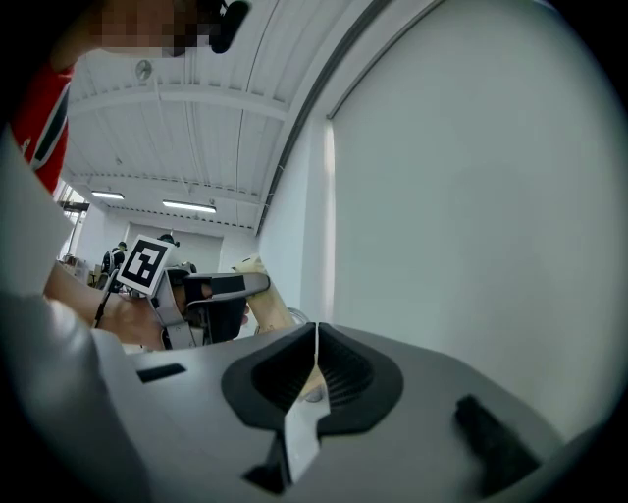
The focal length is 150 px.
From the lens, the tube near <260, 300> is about 0.205 metres away.
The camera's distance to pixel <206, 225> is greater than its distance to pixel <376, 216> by 3.501 metres.
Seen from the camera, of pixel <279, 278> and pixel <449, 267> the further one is pixel <279, 278>.
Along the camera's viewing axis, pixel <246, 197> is 2.795 metres out.
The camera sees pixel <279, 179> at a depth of 2.256 metres.
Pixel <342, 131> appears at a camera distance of 0.877 metres.
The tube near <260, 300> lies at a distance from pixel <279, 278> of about 0.904 metres.
